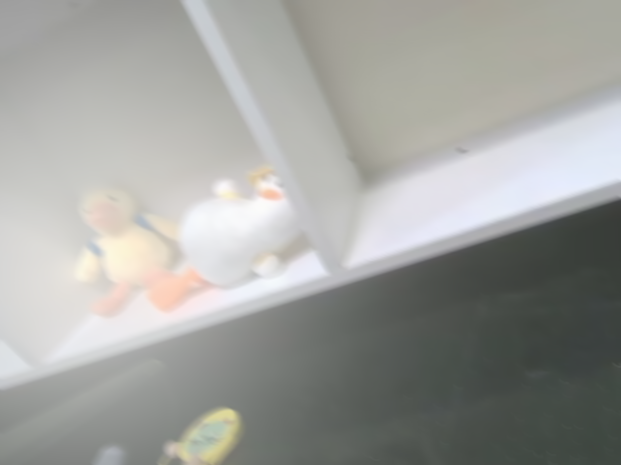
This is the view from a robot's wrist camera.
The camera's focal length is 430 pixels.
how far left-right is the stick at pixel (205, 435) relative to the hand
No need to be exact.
14 cm left or so.
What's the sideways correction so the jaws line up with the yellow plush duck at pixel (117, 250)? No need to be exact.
27 cm left, more or less.
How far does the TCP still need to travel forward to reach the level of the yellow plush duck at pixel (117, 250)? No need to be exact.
Approx. 31 cm.
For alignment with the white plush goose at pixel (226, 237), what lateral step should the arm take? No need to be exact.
Something like 13 cm left.
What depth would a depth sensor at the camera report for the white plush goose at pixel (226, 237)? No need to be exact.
That's 35 cm.
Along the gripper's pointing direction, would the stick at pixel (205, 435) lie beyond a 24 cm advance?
no
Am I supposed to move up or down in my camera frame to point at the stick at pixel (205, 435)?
Direction: down.
